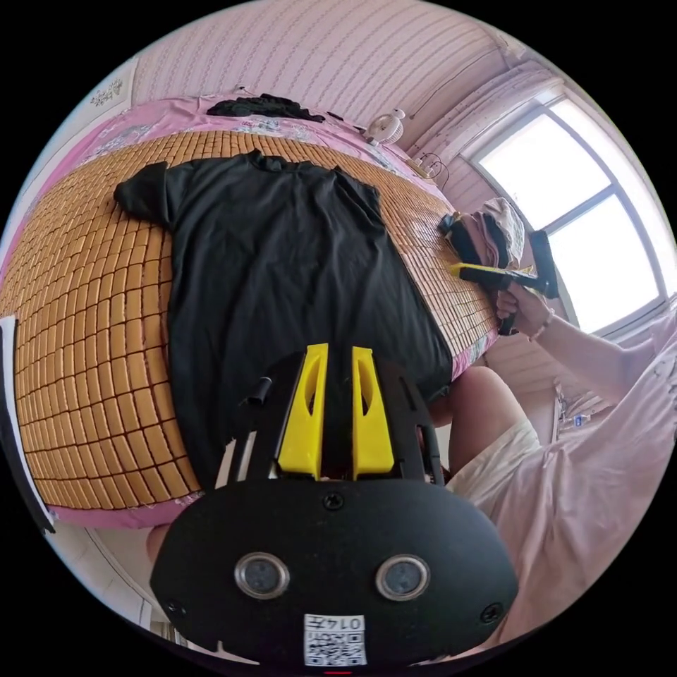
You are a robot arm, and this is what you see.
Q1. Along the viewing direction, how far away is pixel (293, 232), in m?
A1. 0.326 m

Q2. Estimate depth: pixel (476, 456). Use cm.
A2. 32.0 cm

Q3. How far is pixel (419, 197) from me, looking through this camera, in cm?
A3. 82.6 cm

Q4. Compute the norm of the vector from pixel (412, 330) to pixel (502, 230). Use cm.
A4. 69.1 cm

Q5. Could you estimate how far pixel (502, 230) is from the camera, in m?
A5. 0.565 m

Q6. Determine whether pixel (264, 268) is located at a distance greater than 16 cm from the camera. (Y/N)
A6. Y

